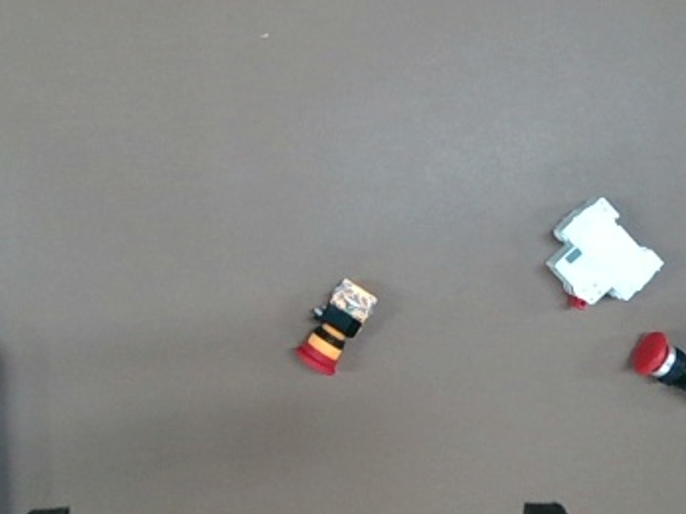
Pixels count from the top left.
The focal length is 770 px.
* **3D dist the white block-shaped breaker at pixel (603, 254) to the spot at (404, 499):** 266 mm
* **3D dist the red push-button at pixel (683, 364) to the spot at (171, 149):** 459 mm
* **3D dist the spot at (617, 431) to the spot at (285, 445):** 283 mm
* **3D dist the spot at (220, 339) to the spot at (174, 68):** 235 mm
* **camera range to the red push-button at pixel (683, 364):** 612 mm
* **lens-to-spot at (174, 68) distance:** 652 mm
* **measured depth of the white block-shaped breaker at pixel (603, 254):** 610 mm
